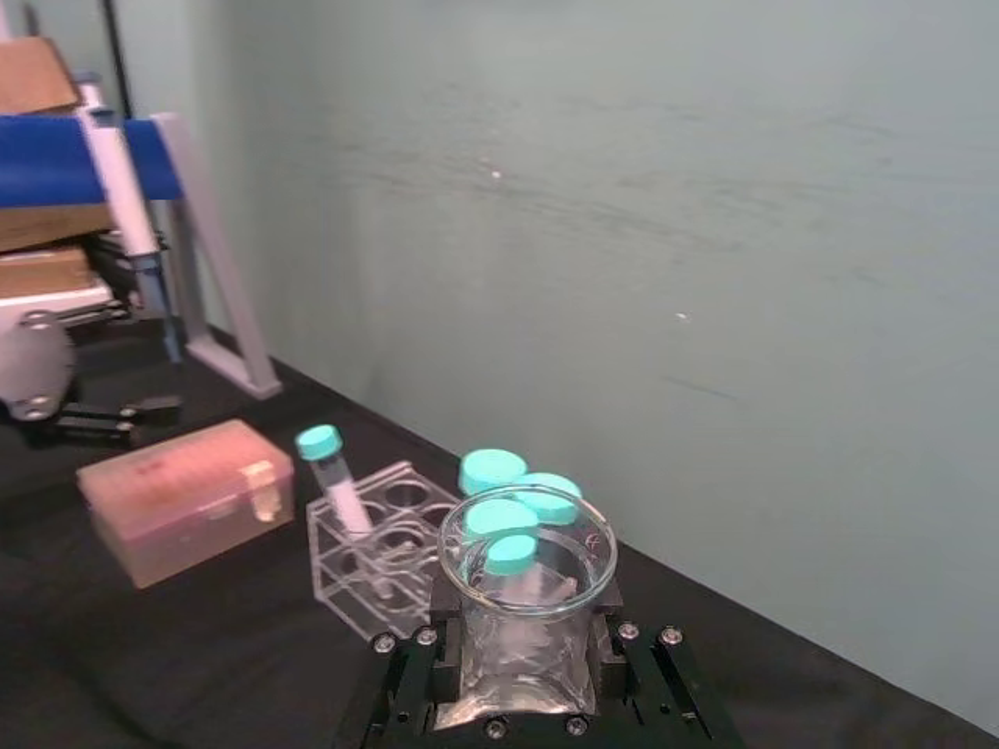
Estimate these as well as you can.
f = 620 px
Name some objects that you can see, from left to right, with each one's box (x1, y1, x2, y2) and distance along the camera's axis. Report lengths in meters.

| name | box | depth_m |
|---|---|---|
| brown cardboard box | [0, 247, 92, 298] | 1.591 |
| brown cardboard box | [0, 204, 114, 253] | 1.589 |
| pink pipette tip box | [78, 420, 293, 588] | 0.392 |
| tube with teal cap | [297, 424, 373, 540] | 0.340 |

